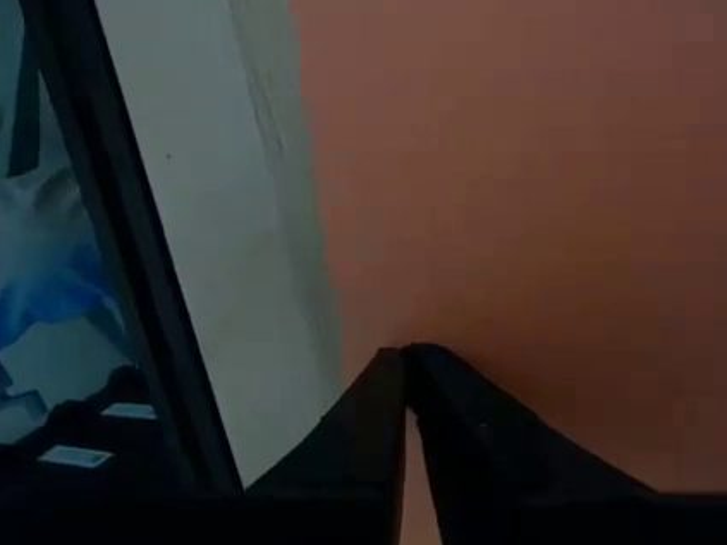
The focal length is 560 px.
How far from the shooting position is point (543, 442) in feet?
0.215

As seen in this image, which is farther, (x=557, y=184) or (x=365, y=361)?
(x=365, y=361)

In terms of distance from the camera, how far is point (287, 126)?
0.333ft

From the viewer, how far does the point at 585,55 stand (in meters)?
0.084

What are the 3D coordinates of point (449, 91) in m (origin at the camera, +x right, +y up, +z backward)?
(0.014, 0.030, -0.091)

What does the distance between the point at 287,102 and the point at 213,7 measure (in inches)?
0.85

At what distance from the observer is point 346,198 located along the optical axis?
0.102m

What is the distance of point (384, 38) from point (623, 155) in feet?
0.140

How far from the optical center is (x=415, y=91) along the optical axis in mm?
92

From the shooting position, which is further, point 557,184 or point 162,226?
point 162,226

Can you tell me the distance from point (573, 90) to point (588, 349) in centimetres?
4.4

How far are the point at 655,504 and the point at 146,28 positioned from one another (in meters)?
0.111

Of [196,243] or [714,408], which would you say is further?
[196,243]

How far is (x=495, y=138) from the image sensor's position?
3.60 inches

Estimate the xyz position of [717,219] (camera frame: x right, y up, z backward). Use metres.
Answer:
(0.055, 0.008, -0.087)

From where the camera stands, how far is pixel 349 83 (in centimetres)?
9.5

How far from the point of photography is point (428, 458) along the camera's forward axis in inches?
3.68

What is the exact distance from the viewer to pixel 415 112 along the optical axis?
0.307 feet

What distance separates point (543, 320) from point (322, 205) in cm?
4.5

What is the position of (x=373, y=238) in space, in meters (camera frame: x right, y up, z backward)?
(0.002, 0.006, -0.103)
